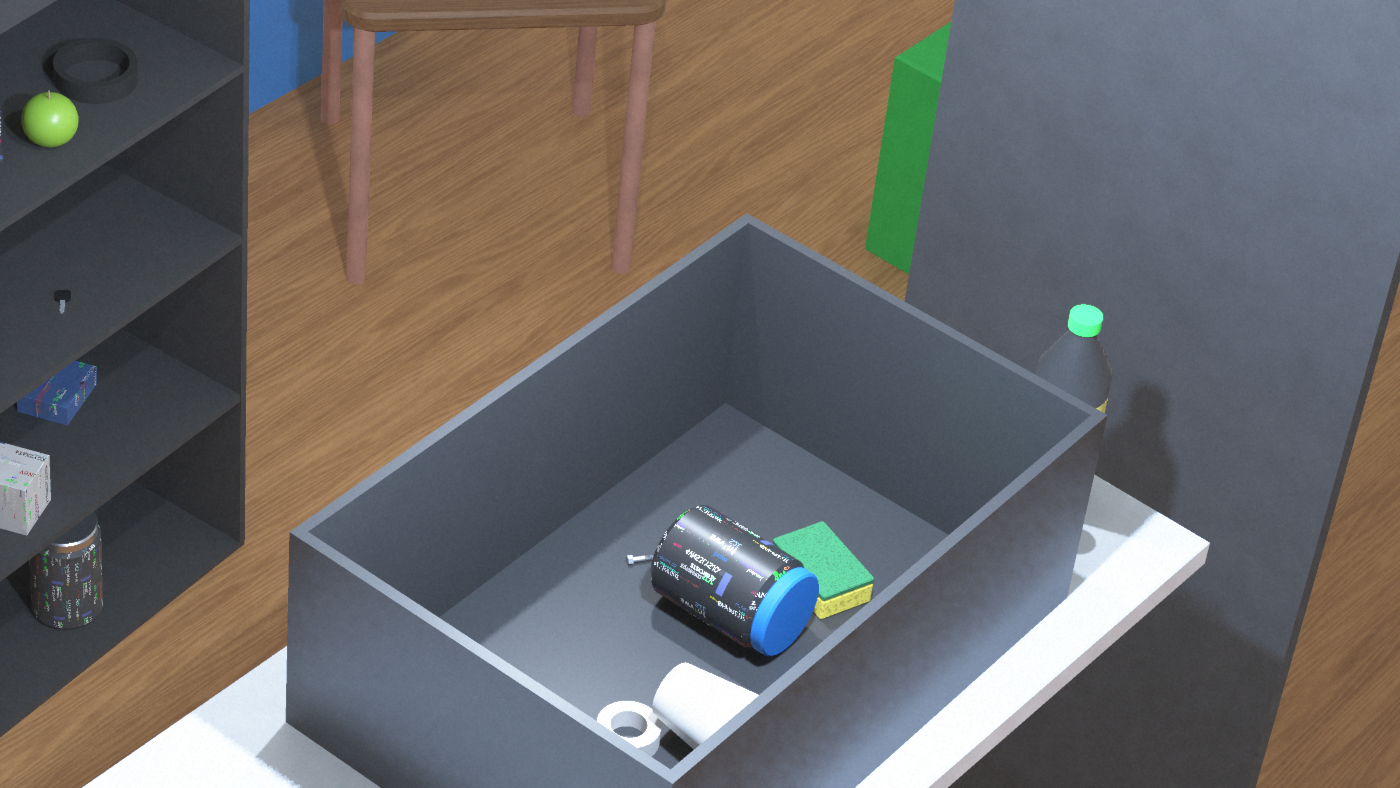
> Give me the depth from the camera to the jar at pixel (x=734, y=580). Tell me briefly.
Approximately 301 centimetres.
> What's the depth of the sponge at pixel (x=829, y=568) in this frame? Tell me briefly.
About 310 centimetres.
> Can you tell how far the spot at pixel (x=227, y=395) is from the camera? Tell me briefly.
It's roughly 429 centimetres from the lens.
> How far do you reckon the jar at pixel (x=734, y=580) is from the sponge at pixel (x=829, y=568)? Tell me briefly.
Best guess: 13 centimetres.
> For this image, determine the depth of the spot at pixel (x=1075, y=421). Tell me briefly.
Approximately 302 centimetres.
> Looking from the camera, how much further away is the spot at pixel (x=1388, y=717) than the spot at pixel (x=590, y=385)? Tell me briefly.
by 134 centimetres
